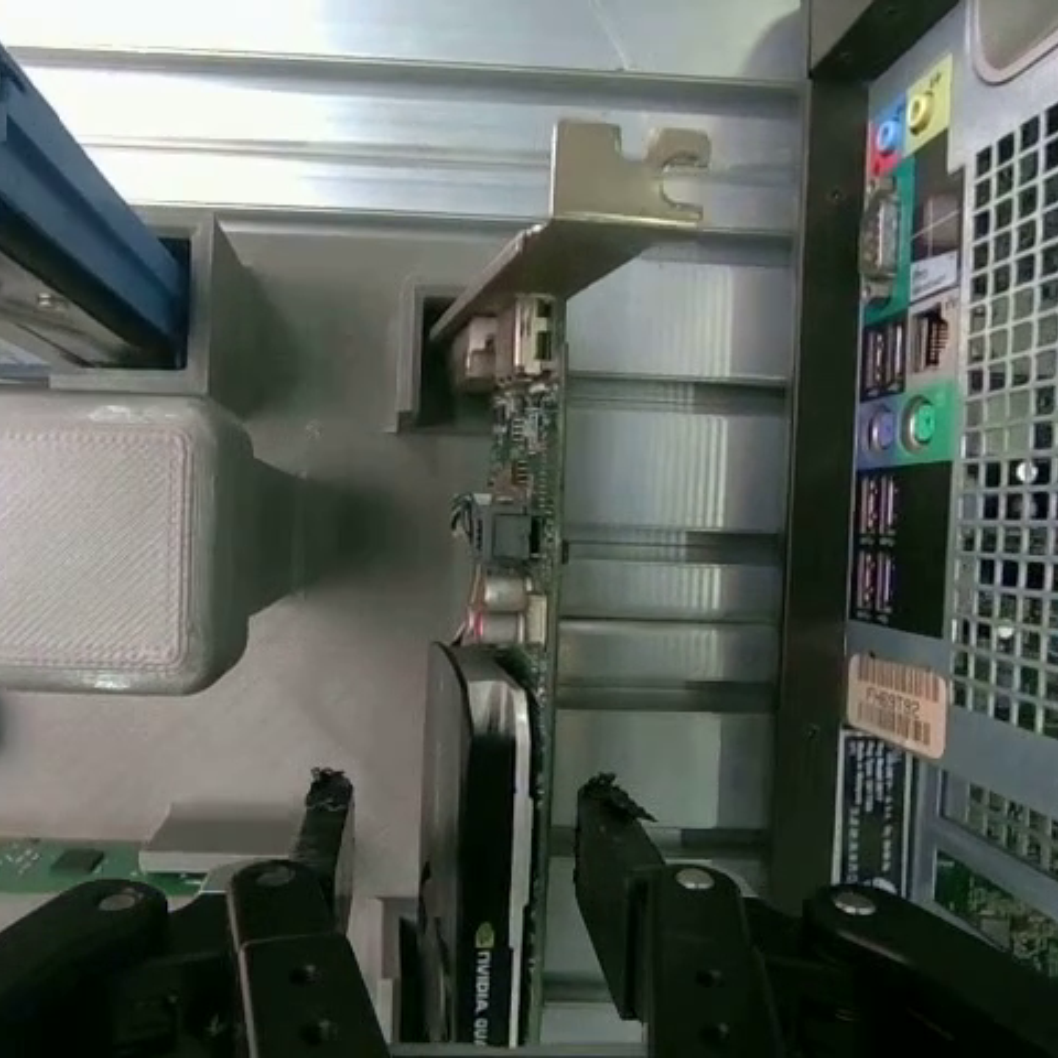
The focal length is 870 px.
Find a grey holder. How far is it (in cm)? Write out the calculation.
Pixel: (76, 543)
Opposite edges: (95, 393), (95, 693)
Size in the image = 693 - 393 = 300 px
Actual size ≈ 2.8 cm
Distance = focal length × actual size / size in the image = 870 × 2.8 / 300 = 8.1 cm
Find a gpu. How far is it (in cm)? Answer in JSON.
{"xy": [514, 552], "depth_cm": 15.3}
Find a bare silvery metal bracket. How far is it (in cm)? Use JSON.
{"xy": [607, 188], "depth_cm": 10.2}
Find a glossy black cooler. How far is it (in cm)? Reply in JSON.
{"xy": [474, 882], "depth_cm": 14.8}
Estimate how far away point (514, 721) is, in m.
0.148
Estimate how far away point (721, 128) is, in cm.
22.8
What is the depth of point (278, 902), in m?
0.095
